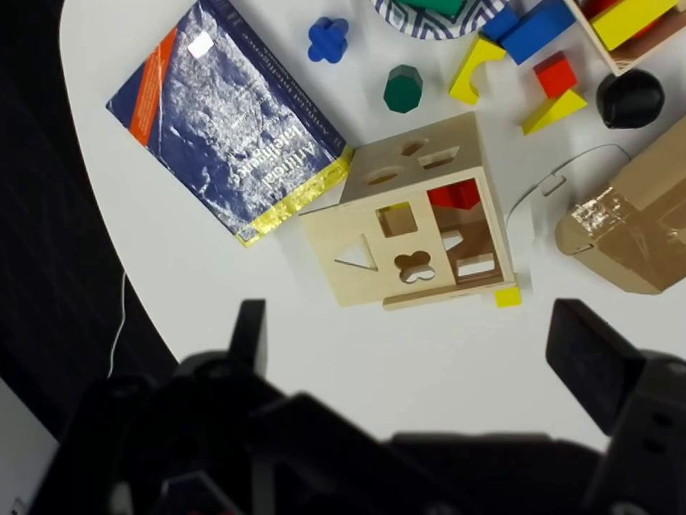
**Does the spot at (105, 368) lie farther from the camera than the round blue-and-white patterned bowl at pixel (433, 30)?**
Yep

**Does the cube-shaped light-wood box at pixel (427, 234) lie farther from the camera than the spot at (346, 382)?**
Nope

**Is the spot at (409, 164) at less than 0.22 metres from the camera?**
Nope

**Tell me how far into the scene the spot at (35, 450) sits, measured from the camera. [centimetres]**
About 204 centimetres.

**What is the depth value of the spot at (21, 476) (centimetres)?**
I'd estimate 195 centimetres.

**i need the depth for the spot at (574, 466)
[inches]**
I'd estimate 4 inches.

